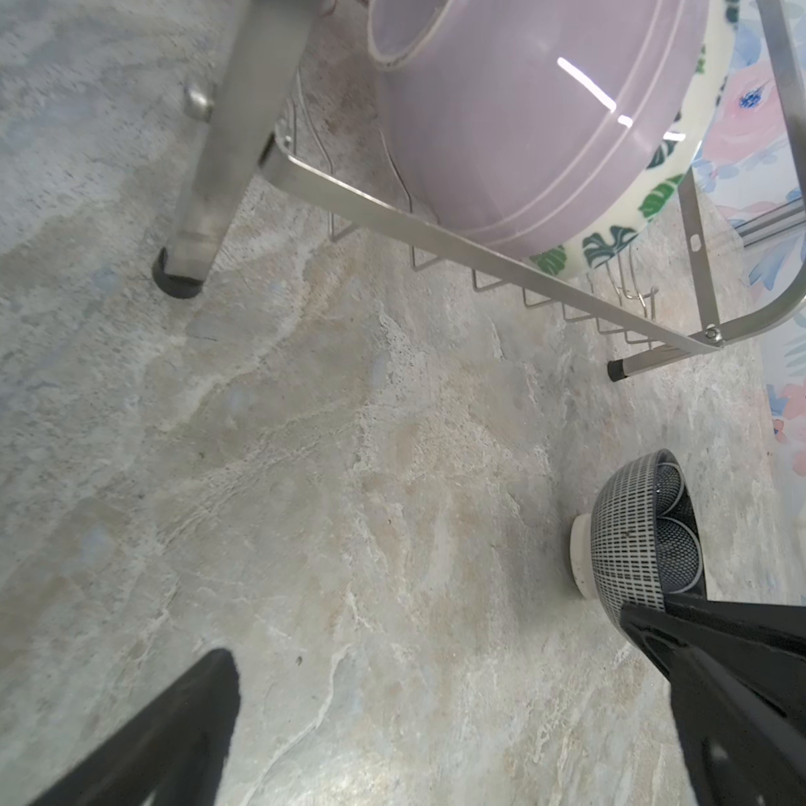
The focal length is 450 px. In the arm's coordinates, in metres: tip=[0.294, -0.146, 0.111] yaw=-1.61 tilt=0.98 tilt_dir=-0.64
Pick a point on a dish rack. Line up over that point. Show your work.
Dish rack: at (239, 105)
Spot straight below the gripper: (277, 623)
Gap right in the image ≈ -0.053 m
Gap up in the image ≈ 0.108 m
Image right, in the arm's axes = (cos(yaw), sin(yaw)) = (cos(-1.61), sin(-1.61)) = (-0.039, -0.999)
Image up, in the arm's axes = (-sin(yaw), cos(yaw)) = (0.999, -0.039)
Move = gap right * image right + gap up * image up = -0.053 * (-0.039, -0.999) + 0.108 * (0.999, -0.039) = (0.110, 0.049) m
New position = tip + move = (0.294, -0.146) + (0.110, 0.049) = (0.404, -0.097) m
Distance to move = sqrt(0.110^2 + 0.049^2) = 0.120 m
Lined up before moving (within 0.02 m)? 0.120 >= 0.02, so no
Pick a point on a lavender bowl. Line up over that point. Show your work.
Lavender bowl: at (530, 96)
Spot straight below the gripper: (277, 623)
Gap right in the image ≈ 0.010 m
Gap up in the image ≈ 0.134 m
Image right, in the arm's axes = (cos(yaw), sin(yaw)) = (cos(-1.61), sin(-1.61)) = (-0.039, -0.999)
Image up, in the arm's axes = (-sin(yaw), cos(yaw)) = (0.999, -0.039)
Move = gap right * image right + gap up * image up = 0.010 * (-0.039, -0.999) + 0.134 * (0.999, -0.039) = (0.133, -0.015) m
New position = tip + move = (0.294, -0.146) + (0.133, -0.015) = (0.427, -0.161) m
Distance to move = sqrt(0.133^2 + (-0.015)^2) = 0.134 m
Lined up before moving (within 0.02 m)? 0.134 >= 0.02, so no
